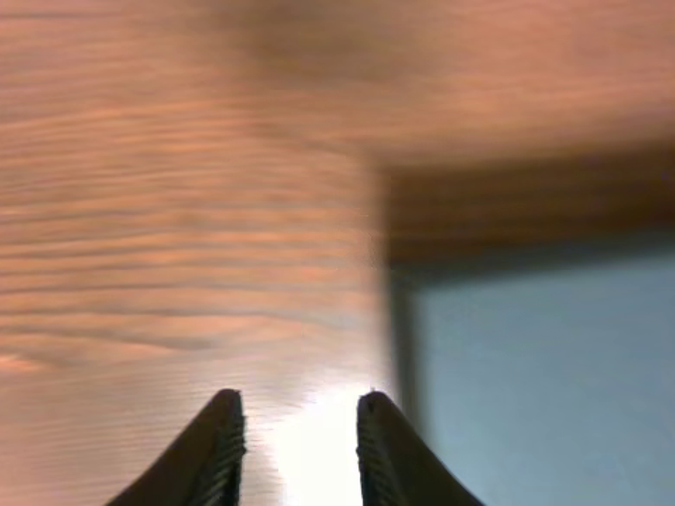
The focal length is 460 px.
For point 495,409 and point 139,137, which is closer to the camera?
point 139,137

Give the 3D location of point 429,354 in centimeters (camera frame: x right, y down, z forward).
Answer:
(5.2, 5.9, 26.8)

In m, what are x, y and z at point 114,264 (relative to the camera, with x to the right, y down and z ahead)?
(-0.128, 0.007, 0.251)

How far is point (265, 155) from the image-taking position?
254 millimetres

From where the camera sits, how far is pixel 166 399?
0.259 meters

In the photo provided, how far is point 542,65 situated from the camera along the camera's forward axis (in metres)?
0.262

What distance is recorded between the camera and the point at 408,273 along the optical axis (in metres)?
0.265

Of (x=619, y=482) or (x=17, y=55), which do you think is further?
(x=619, y=482)

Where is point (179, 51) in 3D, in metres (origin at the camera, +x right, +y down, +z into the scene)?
(-0.088, -0.112, 0.246)

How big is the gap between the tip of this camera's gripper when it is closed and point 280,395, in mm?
178

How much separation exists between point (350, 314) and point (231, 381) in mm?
80

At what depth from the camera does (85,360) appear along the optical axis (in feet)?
0.832

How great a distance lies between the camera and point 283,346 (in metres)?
0.262

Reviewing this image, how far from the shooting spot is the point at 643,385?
0.905ft

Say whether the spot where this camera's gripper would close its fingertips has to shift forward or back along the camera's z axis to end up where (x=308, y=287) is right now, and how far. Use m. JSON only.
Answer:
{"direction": "forward", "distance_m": 0.166}

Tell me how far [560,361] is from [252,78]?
0.238 meters

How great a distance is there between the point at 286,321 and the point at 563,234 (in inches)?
6.53

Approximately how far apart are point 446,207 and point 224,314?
14.0 centimetres

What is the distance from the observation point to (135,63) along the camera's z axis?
0.245 m

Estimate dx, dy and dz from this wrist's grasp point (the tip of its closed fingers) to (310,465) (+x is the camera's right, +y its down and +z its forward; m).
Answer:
(-0.009, 0.092, 0.174)

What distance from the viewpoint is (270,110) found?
25.2 cm

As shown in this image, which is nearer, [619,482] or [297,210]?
[297,210]

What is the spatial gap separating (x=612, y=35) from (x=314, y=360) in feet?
0.812

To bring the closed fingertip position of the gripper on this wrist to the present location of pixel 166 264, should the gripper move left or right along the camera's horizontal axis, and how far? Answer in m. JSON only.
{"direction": "left", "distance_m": 0.090}

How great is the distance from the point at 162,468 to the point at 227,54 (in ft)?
0.778
